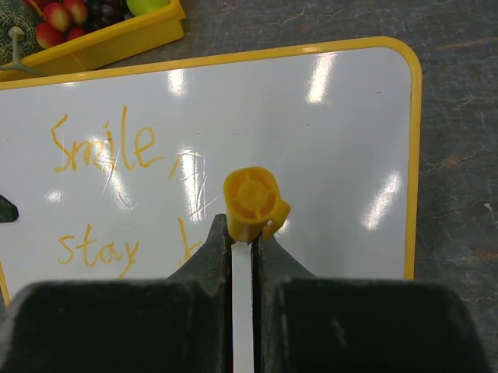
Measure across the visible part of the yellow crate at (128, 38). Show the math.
Real span ≈ 24.6 cm
Opposite edges: (40, 72), (184, 15)
Span in the image = √((184 - 40)² + (72 - 15)²) = 155 px
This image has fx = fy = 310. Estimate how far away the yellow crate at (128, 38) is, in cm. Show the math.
Distance from the camera = focal length · real span / span in the image = 310 · 24.6 / 155 = 49.2 cm
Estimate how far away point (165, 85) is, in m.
0.208
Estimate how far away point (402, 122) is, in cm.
18.0
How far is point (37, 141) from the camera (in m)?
0.239
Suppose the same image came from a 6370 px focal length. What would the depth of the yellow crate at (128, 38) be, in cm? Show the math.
Distance from the camera = focal length · real span / span in the image = 6370 · 24.6 / 155 = 1011.0 cm
